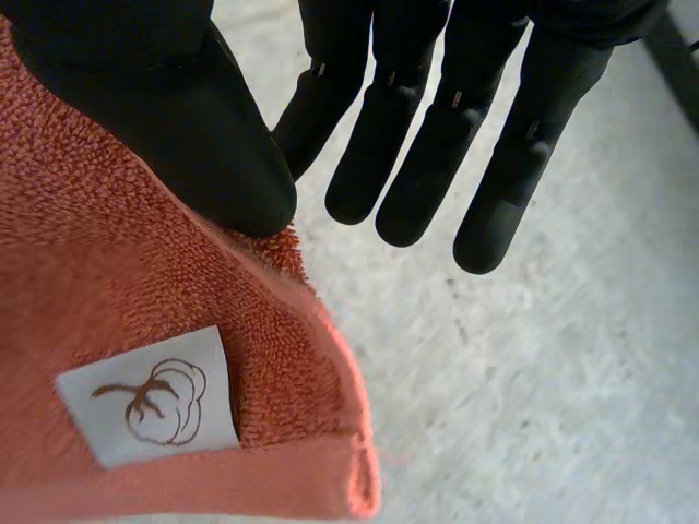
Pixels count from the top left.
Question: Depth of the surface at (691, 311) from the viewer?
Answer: 23.4 in.

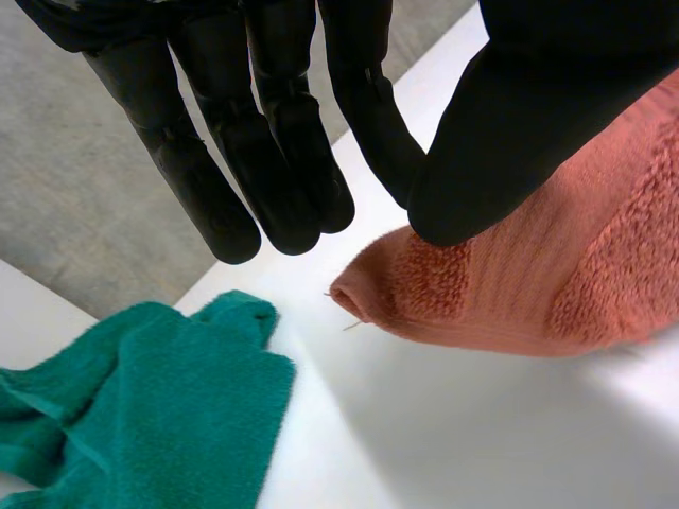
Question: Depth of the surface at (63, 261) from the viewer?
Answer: 20.7 in.

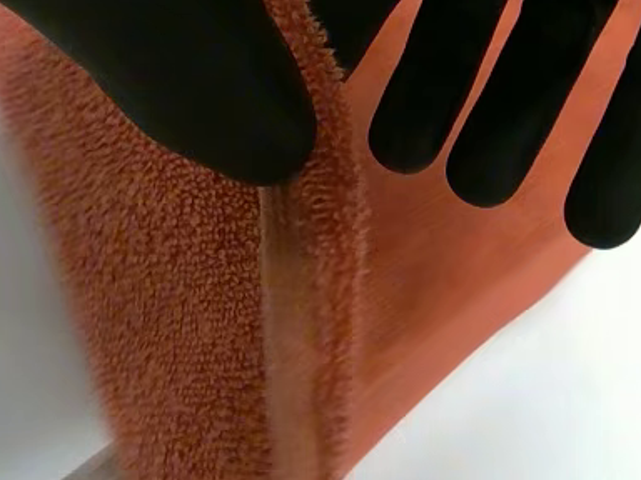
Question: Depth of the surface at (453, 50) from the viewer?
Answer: 5.0 in.

